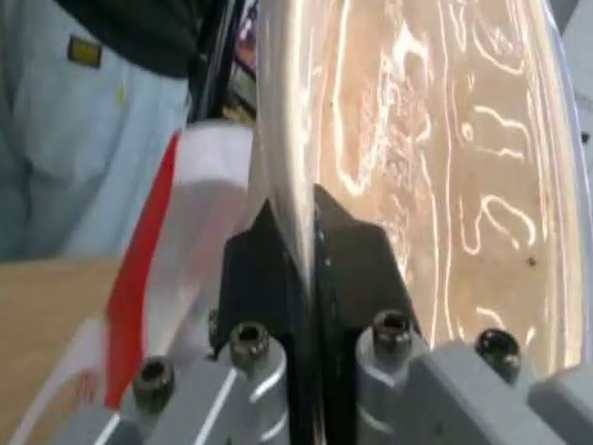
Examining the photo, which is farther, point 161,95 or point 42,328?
point 161,95

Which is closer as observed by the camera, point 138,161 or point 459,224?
point 459,224

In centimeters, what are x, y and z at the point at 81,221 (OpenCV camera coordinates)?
(-38.0, 0.0, 85.3)

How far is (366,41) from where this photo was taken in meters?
0.188

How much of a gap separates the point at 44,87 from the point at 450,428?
811mm

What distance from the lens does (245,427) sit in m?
0.091

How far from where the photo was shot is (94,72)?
75.7 cm

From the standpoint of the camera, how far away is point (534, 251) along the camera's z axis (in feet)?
0.678

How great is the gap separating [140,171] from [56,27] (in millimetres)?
238

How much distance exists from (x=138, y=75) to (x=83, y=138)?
11.9 cm

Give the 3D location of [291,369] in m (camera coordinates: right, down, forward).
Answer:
(-0.001, 0.022, 0.102)

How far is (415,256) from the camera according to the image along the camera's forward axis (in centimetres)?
20.3

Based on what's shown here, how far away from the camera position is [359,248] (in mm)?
121

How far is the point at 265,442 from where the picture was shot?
0.317 ft

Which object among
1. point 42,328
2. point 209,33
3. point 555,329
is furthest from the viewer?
point 209,33

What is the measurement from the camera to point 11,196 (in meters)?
0.876

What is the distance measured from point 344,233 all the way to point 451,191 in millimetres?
98

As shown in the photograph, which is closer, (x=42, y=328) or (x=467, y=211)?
(x=467, y=211)

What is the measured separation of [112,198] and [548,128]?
0.782 meters

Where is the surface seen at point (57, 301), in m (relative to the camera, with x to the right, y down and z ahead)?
(-0.264, 0.066, 0.536)

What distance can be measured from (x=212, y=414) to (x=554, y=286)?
16.9cm

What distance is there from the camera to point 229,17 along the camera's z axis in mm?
899

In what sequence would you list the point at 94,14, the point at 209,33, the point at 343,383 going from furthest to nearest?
1. the point at 209,33
2. the point at 94,14
3. the point at 343,383
